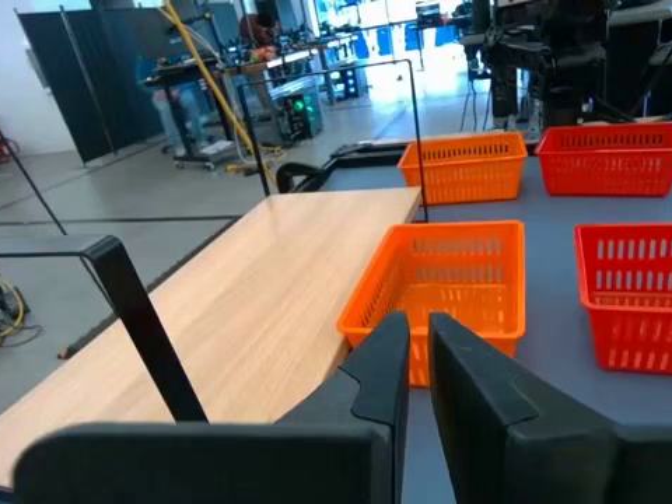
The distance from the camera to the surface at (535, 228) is 457 mm.
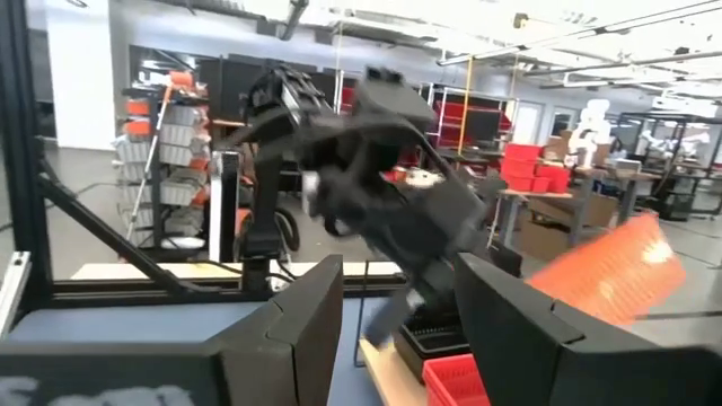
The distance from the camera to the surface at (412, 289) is 295 mm.
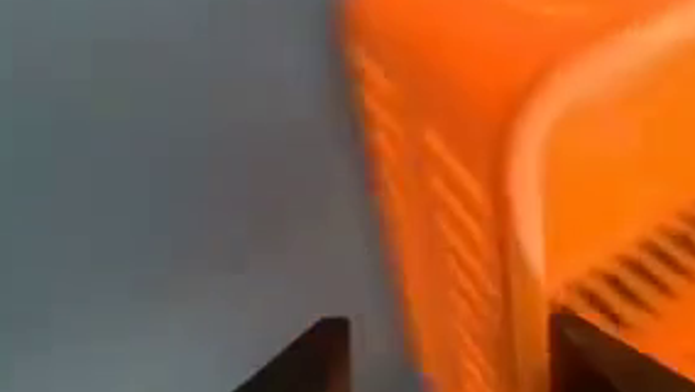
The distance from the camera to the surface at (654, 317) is 170 mm.
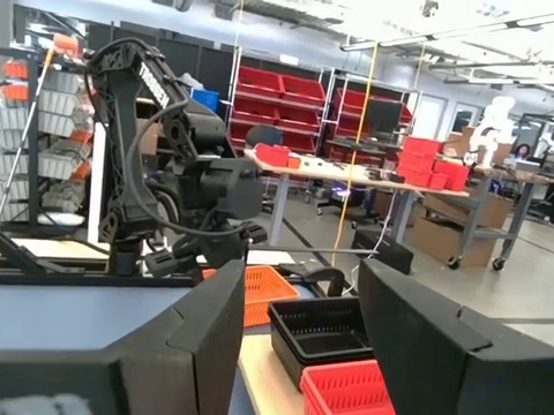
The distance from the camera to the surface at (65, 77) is 2307 mm.
